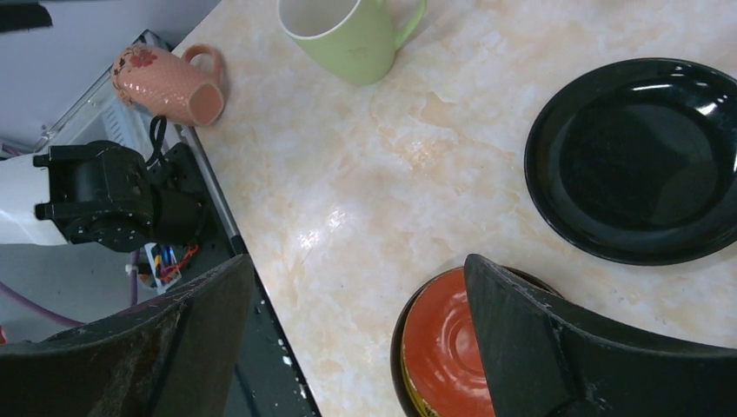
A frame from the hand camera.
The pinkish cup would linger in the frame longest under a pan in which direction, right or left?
left
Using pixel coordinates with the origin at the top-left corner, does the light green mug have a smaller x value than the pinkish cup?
no
